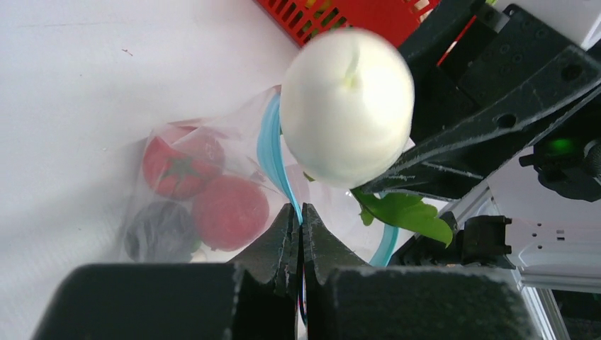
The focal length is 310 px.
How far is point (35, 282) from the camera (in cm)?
27.1
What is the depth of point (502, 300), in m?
0.03
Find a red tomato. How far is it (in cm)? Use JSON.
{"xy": [184, 159], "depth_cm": 33.4}
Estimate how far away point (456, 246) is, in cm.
55.1
